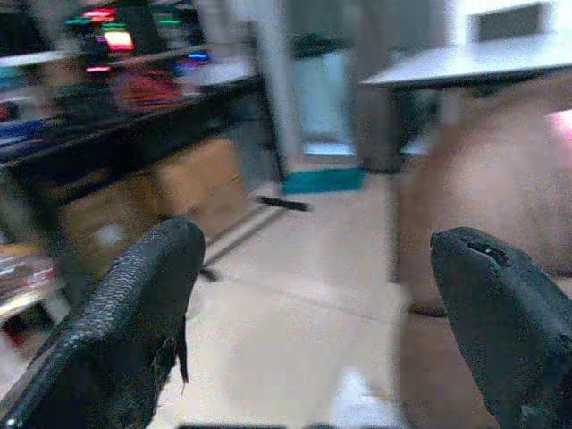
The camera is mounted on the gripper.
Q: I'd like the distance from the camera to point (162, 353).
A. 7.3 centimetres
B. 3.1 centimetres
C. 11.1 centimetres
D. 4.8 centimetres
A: A.
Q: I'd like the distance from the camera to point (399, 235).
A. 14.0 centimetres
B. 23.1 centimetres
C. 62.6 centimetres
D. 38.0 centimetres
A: C.
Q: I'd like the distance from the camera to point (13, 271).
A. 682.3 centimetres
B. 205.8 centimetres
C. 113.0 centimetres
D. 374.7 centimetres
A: C.
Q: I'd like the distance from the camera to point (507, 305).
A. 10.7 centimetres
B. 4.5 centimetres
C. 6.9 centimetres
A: C.
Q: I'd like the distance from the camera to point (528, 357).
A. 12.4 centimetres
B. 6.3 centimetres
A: B.
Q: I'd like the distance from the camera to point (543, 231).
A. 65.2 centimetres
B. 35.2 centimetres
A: A.
